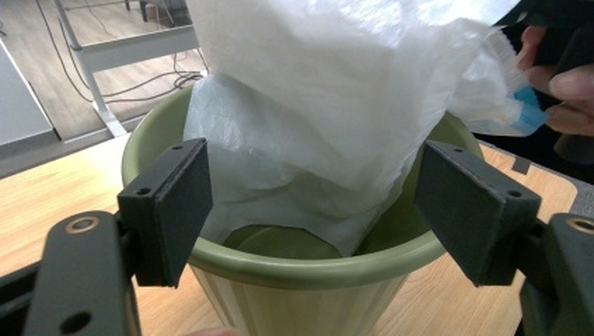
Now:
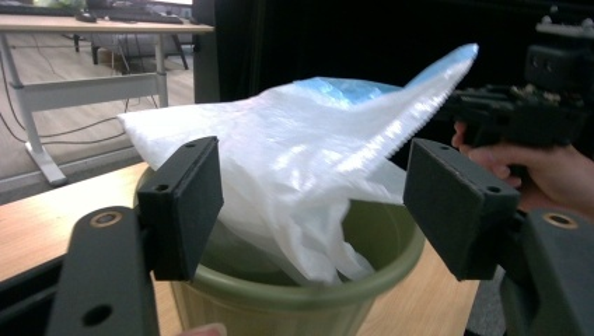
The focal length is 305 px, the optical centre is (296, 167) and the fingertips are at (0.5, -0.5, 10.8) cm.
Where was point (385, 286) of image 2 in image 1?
[419, 262]
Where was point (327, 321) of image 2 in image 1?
[347, 297]
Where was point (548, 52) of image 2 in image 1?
out of view
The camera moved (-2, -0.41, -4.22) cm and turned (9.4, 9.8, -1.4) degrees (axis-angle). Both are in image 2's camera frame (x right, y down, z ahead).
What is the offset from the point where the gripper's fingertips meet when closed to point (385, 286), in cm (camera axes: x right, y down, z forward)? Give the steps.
In image 1: (419, 262)
Lens distortion: small
With the camera's turn undone = (419, 262) rotated by (-9.4, -9.8, 1.4) degrees = (365, 316)
Disparity in y = 316 - 286 = 30 px
Pixels from centre = 316 - 167 = 149 px
Depth = (focal length * move down - pixels from centre * move ahead) / disparity = (305 * (-0.41) - 149 * (-4.22)) / 30 = (-125.05 - (-628.78)) / 30 = 503.73 / 30 = 16.8 cm
Right of the camera = (x - centre x) * depth / focal length = (385 - 296) * 16.8 / 305 = 4.9 cm
Down from the camera = (y - centre y) * depth / focal length = (286 - 167) * 16.8 / 305 = 6.6 cm
From the fingertips = (right, down, depth) - fingertips = (4.9, 6.6, 16.8) - (0.5, -0.5, 10.8) = (4.4, 7.1, 6.0) cm
Would closing now pinch that exact spot? no
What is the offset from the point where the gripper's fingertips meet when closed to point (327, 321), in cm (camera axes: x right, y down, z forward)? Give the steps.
In image 1: (347, 297)
Lens distortion: small
With the camera's turn undone = (347, 297) rotated by (-9.4, -9.8, 1.4) degrees = (292, 360)
Disparity in y = 360 - 321 = 39 px
Pixels from centre = 360 - 167 = 193 px
Depth = (focal length * move down - pixels from centre * move ahead) / disparity = (305 * (-0.41) - 193 * (-4.22)) / 39 = (-125.05 - (-814.46)) / 39 = 689.41 / 39 = 17.7 cm
Right of the camera = (x - centre x) * depth / focal length = (327 - 296) * 17.7 / 305 = 1.8 cm
Down from the camera = (y - centre y) * depth / focal length = (321 - 167) * 17.7 / 305 = 8.9 cm
From the fingertips = (right, down, depth) - fingertips = (1.8, 8.9, 17.7) - (0.5, -0.5, 10.8) = (1.3, 9.4, 6.9) cm
Would closing now pinch that exact spot? no
